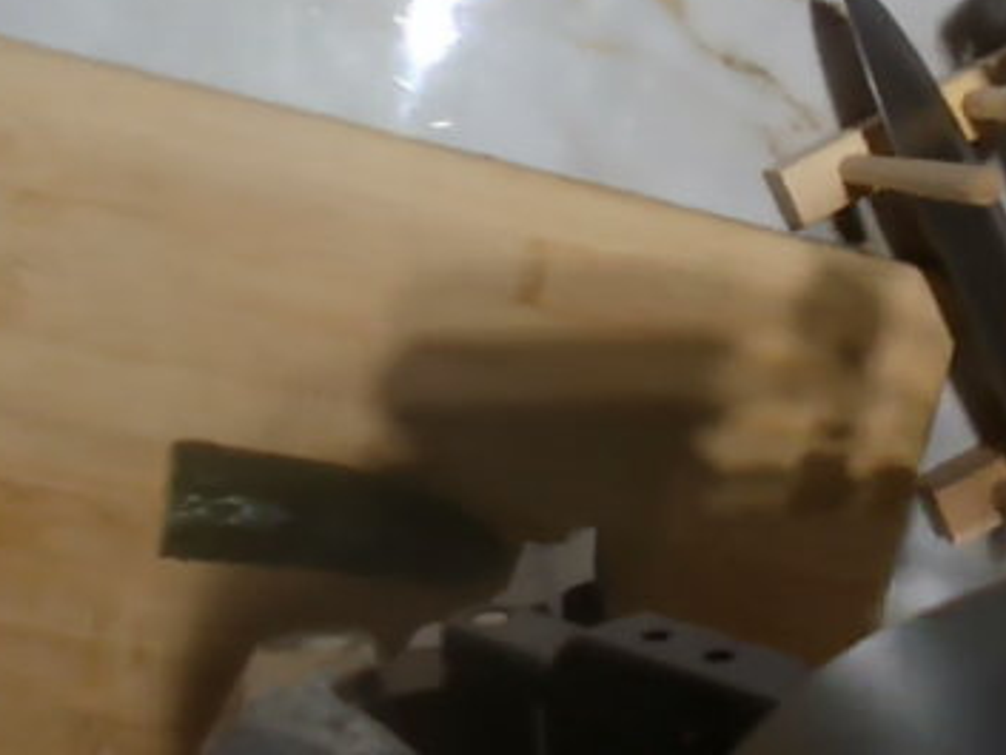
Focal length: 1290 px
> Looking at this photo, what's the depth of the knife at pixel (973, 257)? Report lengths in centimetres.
37.6 cm.
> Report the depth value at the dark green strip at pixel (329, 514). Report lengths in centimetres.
35.0 cm.
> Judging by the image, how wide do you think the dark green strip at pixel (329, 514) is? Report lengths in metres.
0.029 m.
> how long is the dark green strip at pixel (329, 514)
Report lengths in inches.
3.6 in.
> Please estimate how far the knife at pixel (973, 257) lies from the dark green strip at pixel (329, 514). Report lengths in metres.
0.196 m.
